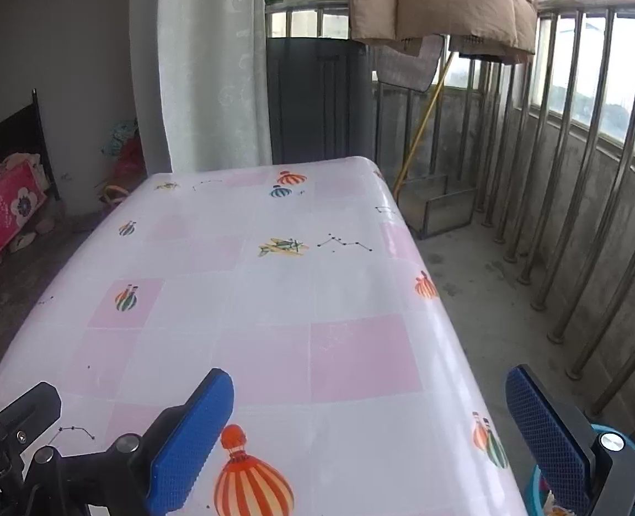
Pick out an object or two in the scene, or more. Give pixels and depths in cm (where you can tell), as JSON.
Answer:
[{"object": "dark cabinet", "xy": [318, 97], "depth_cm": 99.4}, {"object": "glass box", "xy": [438, 208]}, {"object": "metal railing", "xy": [623, 166], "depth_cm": 49.6}, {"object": "blue bin", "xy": [543, 511], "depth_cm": 31.3}, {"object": "table", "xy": [262, 335], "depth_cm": 31.8}]

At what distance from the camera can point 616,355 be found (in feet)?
2.06

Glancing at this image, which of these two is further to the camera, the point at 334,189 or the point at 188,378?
the point at 334,189

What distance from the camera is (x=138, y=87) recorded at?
2.953 ft

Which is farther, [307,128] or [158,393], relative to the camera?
[307,128]

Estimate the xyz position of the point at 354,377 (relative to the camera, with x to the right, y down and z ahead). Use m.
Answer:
(0.029, 0.099, 0.269)

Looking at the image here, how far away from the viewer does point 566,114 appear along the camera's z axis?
2.301ft

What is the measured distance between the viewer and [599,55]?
1.677 ft

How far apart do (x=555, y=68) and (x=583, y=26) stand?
8.48 inches

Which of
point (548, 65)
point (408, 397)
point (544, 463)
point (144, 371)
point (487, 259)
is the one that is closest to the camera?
point (544, 463)

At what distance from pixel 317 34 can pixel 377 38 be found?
2.467 ft

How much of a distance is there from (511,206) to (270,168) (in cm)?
98.3

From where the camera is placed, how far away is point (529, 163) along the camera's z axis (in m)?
0.96

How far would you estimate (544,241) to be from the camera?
958 mm

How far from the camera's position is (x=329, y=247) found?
1.445 feet

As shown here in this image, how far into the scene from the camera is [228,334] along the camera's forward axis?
1.058 ft

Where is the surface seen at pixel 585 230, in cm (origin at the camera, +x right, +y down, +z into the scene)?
(77.9, -9.5, 76.8)

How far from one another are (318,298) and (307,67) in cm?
86.5
